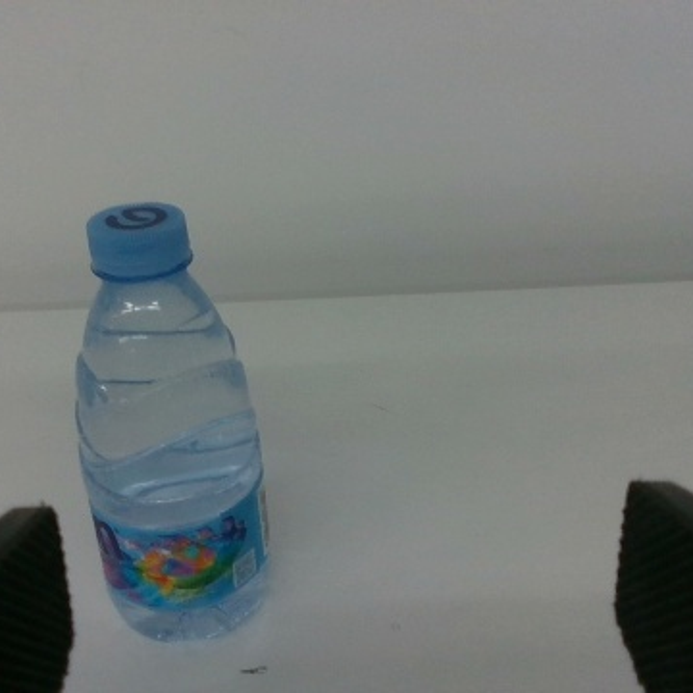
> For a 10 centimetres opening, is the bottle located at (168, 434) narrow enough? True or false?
true
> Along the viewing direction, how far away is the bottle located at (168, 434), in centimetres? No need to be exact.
Depth: 29 centimetres.
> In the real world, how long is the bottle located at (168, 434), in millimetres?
My estimate is 160 millimetres.
